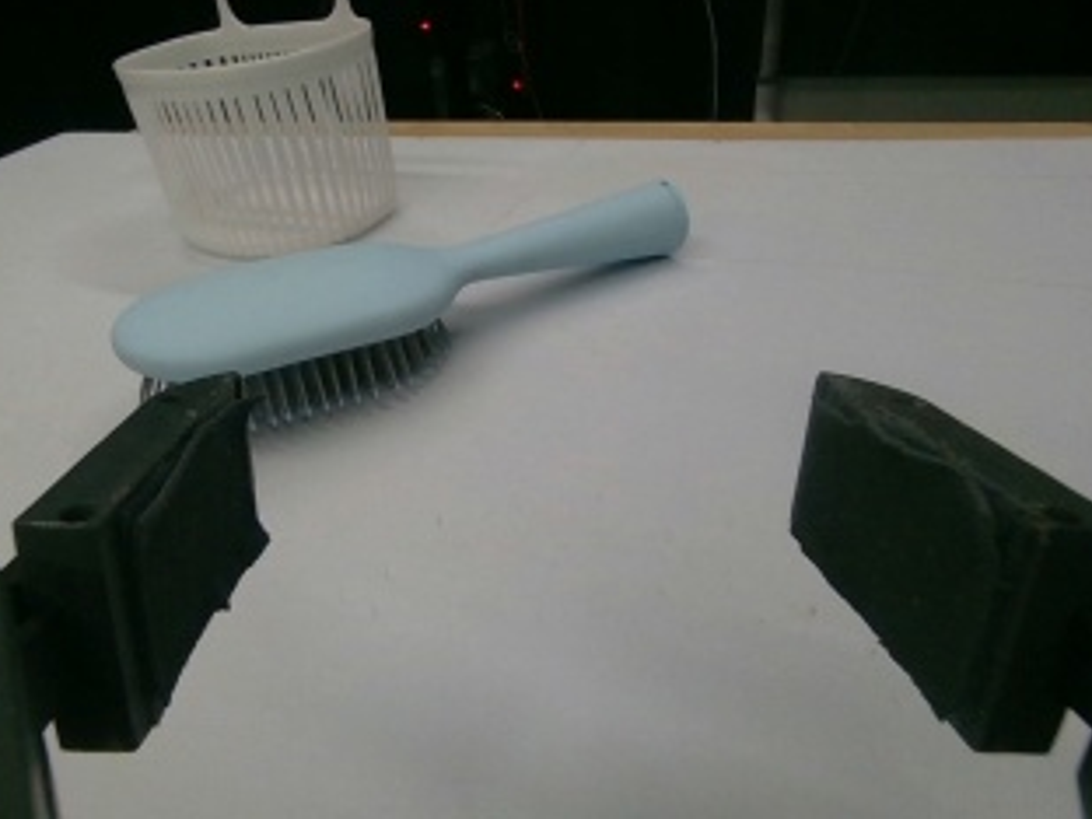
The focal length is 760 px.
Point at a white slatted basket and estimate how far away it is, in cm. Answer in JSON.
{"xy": [267, 138], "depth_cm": 34.0}
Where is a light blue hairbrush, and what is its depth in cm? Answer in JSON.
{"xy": [372, 302], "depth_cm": 24.6}
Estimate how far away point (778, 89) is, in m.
1.55
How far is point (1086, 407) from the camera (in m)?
0.21
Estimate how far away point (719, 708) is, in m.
0.16
